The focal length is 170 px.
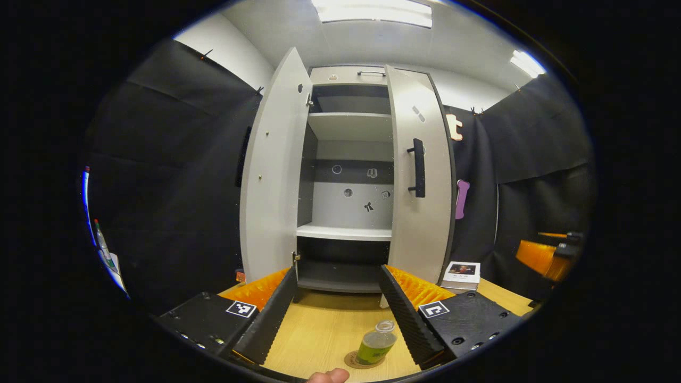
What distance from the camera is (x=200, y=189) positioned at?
0.660 m

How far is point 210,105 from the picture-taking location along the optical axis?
0.630 m

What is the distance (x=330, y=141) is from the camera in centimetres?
75.3

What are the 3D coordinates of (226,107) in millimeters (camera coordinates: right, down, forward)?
(-706, -615, 760)

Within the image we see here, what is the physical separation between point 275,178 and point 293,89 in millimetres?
290

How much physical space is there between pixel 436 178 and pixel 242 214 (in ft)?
1.534

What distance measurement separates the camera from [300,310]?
467 millimetres

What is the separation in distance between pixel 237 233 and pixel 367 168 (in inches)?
34.63

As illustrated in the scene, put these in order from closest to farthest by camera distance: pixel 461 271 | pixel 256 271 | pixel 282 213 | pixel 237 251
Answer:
pixel 256 271 → pixel 282 213 → pixel 461 271 → pixel 237 251

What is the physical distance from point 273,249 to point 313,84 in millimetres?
643

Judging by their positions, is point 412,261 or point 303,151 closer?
point 412,261

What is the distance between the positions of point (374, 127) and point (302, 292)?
823 millimetres

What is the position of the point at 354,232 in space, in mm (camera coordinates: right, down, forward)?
(47, 138, 514)

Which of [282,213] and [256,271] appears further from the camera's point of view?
[282,213]

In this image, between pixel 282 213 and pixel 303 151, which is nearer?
pixel 282 213

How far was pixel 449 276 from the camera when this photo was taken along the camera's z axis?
518 mm

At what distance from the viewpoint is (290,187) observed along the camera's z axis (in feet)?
1.352

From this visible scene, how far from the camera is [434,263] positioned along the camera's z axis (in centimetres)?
41.0

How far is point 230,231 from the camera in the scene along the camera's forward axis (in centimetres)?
84.9

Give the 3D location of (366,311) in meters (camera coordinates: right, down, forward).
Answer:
(0.102, 0.502, 0.483)

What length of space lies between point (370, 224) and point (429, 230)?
33.9 cm

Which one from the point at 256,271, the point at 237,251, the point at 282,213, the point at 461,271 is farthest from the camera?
the point at 237,251

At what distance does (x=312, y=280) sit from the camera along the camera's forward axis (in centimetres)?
50.4
